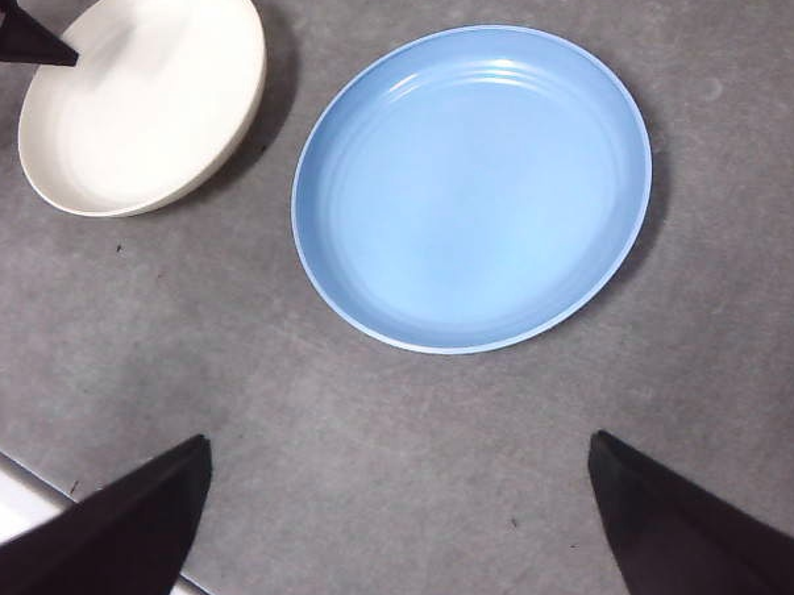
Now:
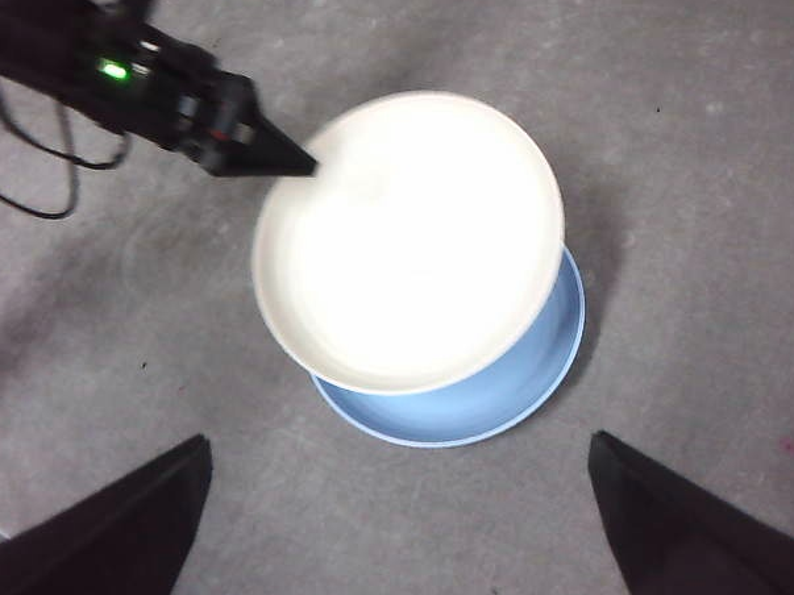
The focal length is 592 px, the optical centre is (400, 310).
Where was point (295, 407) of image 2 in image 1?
[287, 301]
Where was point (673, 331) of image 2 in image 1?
[765, 212]
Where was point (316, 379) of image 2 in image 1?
[310, 271]
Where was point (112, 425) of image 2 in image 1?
[86, 317]
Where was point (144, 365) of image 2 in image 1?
[119, 248]
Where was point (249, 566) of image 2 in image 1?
[235, 478]
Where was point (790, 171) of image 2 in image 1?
out of view
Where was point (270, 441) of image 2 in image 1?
[259, 340]
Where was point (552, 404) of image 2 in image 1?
[598, 304]
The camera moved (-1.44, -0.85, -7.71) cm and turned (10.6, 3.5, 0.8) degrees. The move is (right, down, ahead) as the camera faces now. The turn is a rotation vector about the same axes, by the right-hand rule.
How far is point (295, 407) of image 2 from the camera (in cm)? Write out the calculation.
Match in image 1: (287, 301)
Lens distortion: small
Corrected for the turn = (287, 301) rotated by (-10.6, -3.5, -0.8) degrees = (248, 414)
Parallax in x = 248 - 295 = -47 px
Pixels from centre = 248 - 400 = -152 px
Depth = (focal length · move right - pixels from centre · move ahead) / parallax = (592 · (-1.44) - (-152) · (-7.71)) / (-47) = (-852.48 - 1171.92) / (-47) = -2024.4 / (-47) = 43.1 cm
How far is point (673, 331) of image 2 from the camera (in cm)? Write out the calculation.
Match in image 1: (765, 212)
Lens distortion: small
Corrected for the turn = (765, 212) rotated by (-10.6, -3.5, -0.8) degrees = (712, 319)
Parallax in x = 712 - 673 = 39 px
Pixels from centre = 712 - 400 = 312 px
Depth = (focal length · move right - pixels from centre · move ahead) / parallax = (592 · (-1.44) - 312 · (-7.71)) / 39 = (-852.48 - (-2405.52)) / 39 = 1553.04 / 39 = 39.8 cm
